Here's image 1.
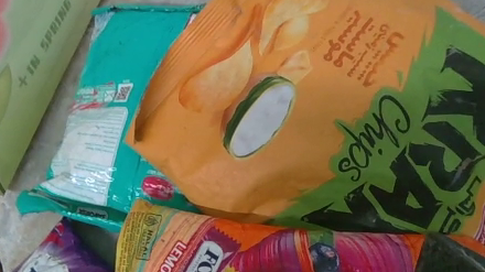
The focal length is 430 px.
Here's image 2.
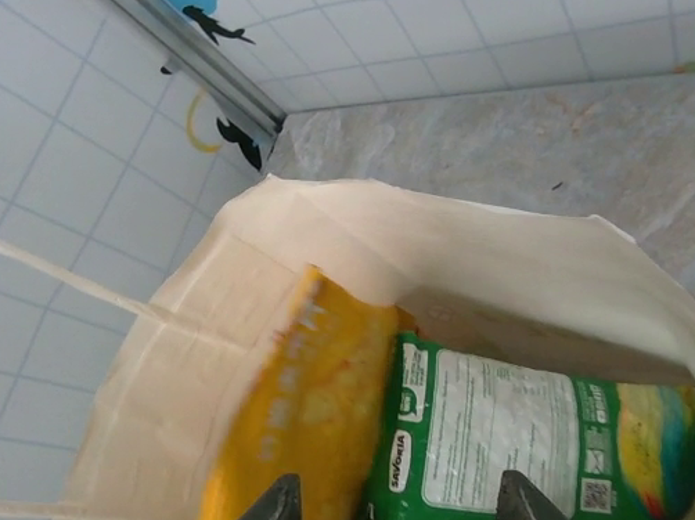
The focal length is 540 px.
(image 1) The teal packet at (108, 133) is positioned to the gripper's left.
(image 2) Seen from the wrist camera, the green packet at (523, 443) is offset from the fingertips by 4.8 centimetres right.
